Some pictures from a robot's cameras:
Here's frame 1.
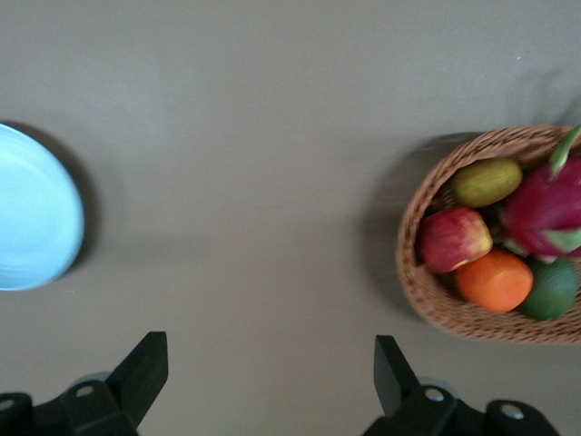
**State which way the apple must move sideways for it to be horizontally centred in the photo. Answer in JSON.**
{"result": "left"}

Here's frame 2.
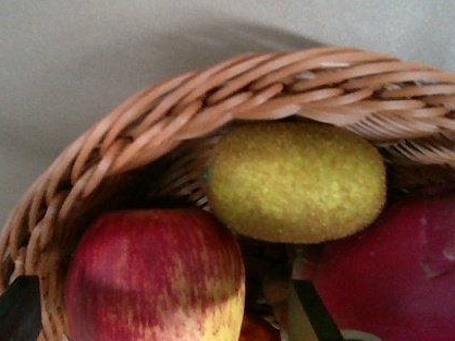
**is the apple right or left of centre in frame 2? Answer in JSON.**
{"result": "left"}

